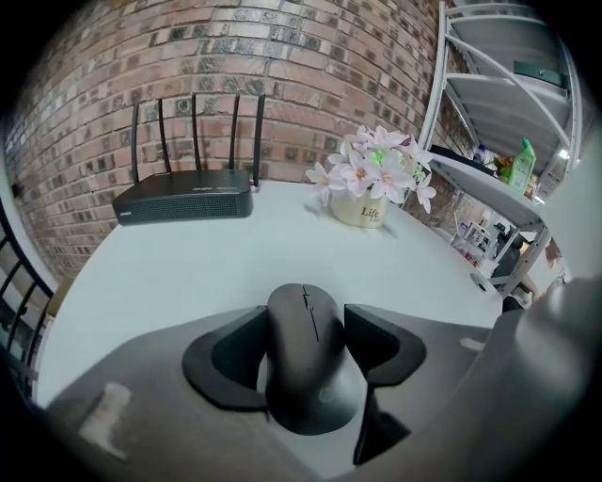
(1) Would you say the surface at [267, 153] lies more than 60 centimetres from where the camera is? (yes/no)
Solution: No.
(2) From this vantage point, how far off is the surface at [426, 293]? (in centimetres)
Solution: ~16.2 centimetres.
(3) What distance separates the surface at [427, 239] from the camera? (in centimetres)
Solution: ~31.6 centimetres.
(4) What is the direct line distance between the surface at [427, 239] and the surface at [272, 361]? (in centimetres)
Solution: ~44.0 centimetres.
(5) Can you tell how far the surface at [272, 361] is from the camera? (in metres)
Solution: ~0.085 metres.
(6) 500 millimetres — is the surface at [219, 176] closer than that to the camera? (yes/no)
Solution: Yes.
